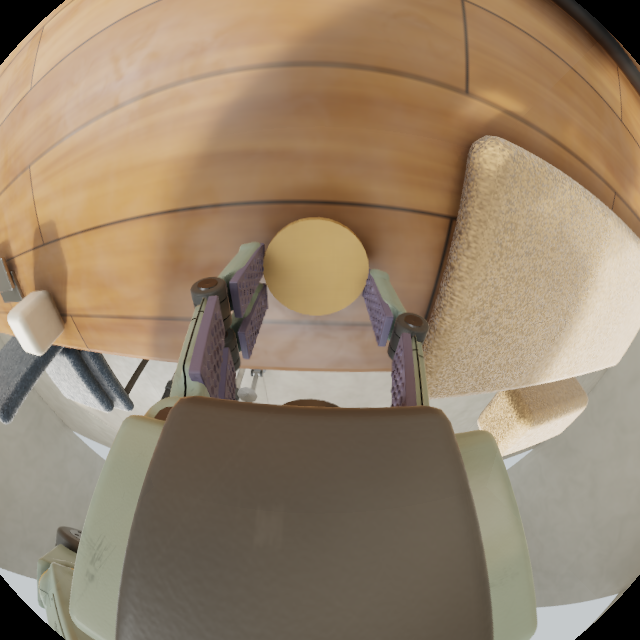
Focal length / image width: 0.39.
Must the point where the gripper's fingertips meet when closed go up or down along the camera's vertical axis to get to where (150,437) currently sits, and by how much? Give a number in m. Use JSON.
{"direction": "down", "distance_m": 0.037}

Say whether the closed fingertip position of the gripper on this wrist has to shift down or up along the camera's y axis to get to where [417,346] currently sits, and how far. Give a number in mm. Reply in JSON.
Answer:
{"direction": "down", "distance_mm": 25}

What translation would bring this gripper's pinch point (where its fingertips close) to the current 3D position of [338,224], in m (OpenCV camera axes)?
(0.012, -0.035, -0.012)

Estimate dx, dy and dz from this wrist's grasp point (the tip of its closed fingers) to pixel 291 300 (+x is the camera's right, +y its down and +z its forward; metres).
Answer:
(-0.014, 0.003, 0.016)

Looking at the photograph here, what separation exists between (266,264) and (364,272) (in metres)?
0.055

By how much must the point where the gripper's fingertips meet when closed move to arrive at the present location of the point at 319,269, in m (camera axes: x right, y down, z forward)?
(0.003, -0.014, 0.004)

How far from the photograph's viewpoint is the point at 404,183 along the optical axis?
12.9 centimetres

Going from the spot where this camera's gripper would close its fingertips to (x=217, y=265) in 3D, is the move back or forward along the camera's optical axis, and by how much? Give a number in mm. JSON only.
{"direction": "forward", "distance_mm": 28}

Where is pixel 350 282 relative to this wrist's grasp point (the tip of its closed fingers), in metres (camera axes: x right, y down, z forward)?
(0.021, -0.007, 0.008)

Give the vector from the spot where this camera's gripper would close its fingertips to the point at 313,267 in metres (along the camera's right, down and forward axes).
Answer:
(-0.001, -0.015, 0.003)

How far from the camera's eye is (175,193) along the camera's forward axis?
5.04 inches

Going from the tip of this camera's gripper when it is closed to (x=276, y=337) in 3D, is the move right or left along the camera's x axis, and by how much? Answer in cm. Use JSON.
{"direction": "left", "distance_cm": 3.2}

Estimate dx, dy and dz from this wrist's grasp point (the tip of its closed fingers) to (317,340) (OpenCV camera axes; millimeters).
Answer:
(1, 31, 68)

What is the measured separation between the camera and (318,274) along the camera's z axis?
0.451ft

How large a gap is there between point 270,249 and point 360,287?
0.183 ft

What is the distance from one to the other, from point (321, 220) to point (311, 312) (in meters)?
0.058

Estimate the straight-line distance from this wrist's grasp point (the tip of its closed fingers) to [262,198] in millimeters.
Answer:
68

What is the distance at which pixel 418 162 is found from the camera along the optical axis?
0.394ft

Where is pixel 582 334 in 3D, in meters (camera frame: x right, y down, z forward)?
(0.286, 0.016, 0.158)

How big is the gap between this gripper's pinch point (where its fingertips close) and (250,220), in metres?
0.064
